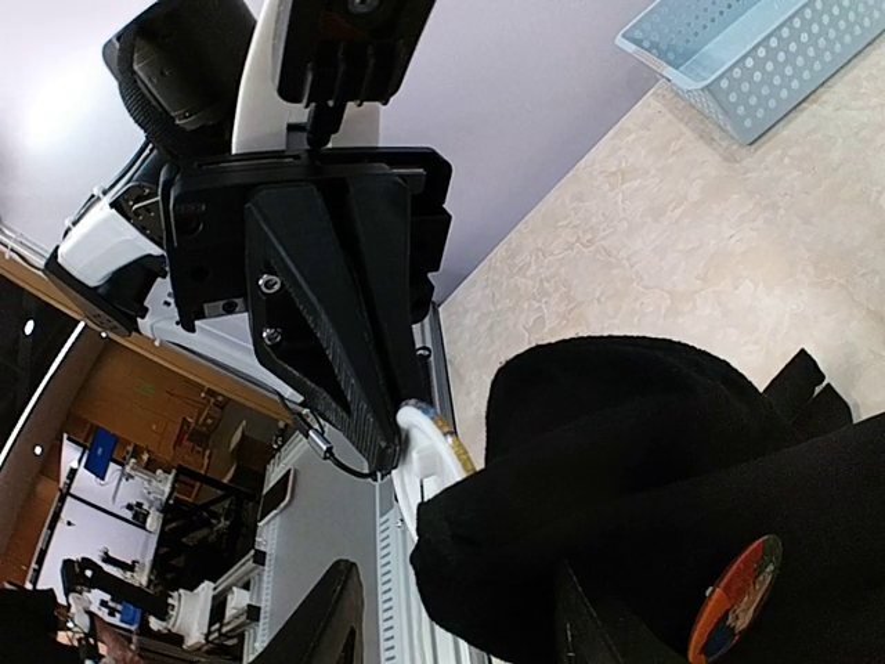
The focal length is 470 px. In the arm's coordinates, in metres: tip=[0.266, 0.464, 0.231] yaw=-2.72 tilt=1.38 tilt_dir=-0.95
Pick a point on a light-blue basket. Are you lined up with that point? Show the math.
Light-blue basket: at (744, 58)
Where the gripper would land if it went straight down: (451, 575)
Offset right in the image ≈ 0.224 m
Offset up in the image ≈ 0.305 m
Image right, in the arm's axes = (cos(yaw), sin(yaw)) = (cos(-2.72), sin(-2.72)) = (-0.912, -0.409)
Image up, in the arm's axes = (-sin(yaw), cos(yaw)) = (0.409, -0.912)
Move = offset right × image right + offset up × image up = 0.224 × (-0.912, -0.409) + 0.305 × (0.409, -0.912) = (-0.080, -0.370) m
Target = tip + move = (0.266, 0.464) + (-0.080, -0.370) = (0.186, 0.094) m
Distance to move = √((-0.080)² + (-0.370)²) = 0.379 m
Lined up (within 0.02 m)? 0.379 ≥ 0.02, so no
